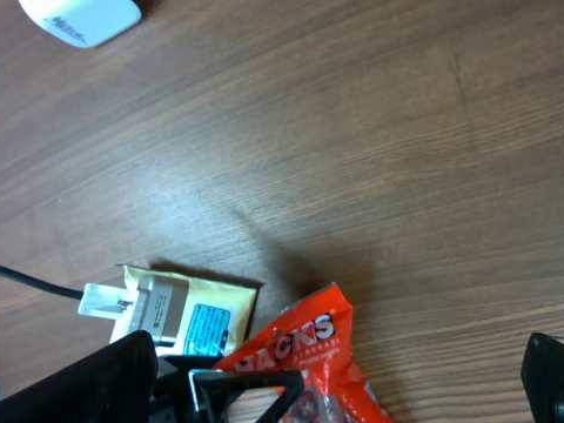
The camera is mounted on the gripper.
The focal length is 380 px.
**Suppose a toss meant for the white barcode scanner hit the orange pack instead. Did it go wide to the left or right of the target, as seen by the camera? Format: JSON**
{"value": "right"}

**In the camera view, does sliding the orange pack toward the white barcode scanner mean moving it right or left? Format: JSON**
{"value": "left"}

